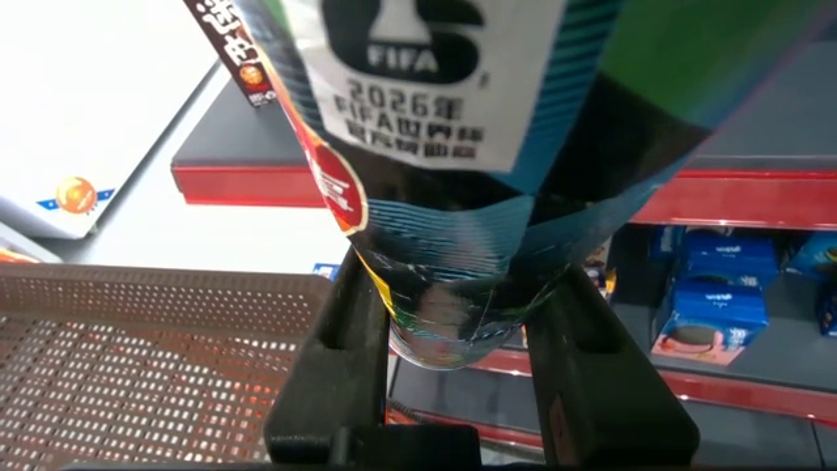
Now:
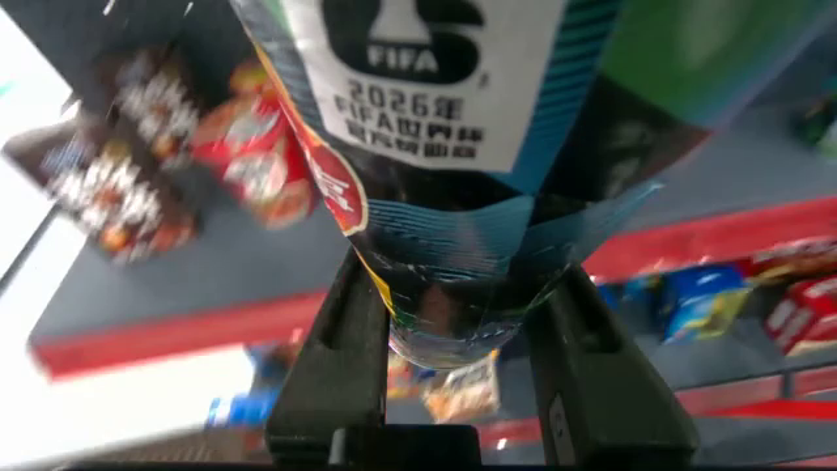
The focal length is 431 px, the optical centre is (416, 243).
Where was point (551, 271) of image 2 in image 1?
on the gripper
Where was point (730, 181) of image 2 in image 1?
out of view
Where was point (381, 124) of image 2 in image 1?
on the gripper
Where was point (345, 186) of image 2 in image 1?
on the gripper
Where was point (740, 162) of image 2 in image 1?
out of view
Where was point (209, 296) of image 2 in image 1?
hidden
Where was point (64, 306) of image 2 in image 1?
[203, 138]
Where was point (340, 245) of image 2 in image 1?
hidden
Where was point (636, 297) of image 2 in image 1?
[804, 275]
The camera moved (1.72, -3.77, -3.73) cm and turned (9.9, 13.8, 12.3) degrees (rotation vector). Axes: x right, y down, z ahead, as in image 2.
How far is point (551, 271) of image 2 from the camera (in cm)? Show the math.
Same point in image 1: it moves with the camera, so can't triangulate
Estimated depth ≈ 6.8 cm
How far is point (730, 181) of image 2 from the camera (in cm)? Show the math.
Same point in image 1: out of view, so can't triangulate
Estimated depth ≈ 37.5 cm
